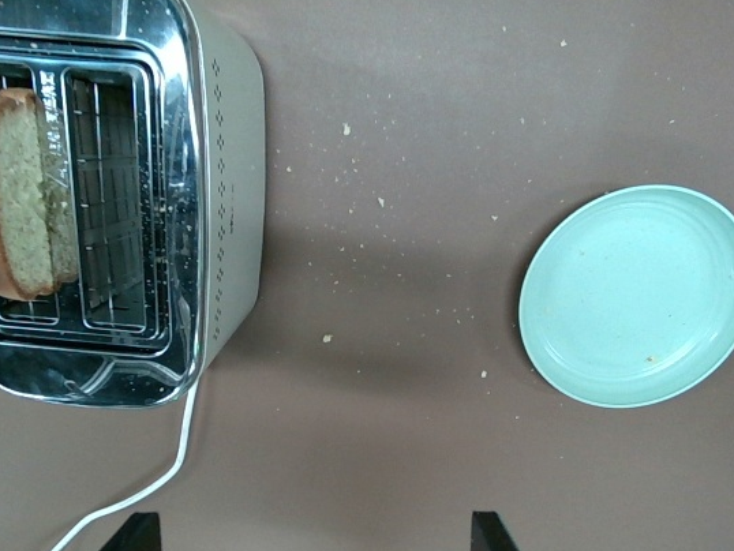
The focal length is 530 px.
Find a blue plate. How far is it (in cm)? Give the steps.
Position in the image: (639, 298)
Edge pixels: (551, 383), (725, 209)
Size in the image = √((725 - 551)² + (383 - 209)²) = 246 px
True size ≈ 20.0 cm
Distance from the camera = focal length · true size / size in the image = 530 · 20.0 / 246 = 43.1 cm
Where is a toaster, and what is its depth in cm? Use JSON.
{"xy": [148, 86], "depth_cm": 26.1}
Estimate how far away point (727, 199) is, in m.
0.440
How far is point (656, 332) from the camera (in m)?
0.475
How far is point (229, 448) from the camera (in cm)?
53.7
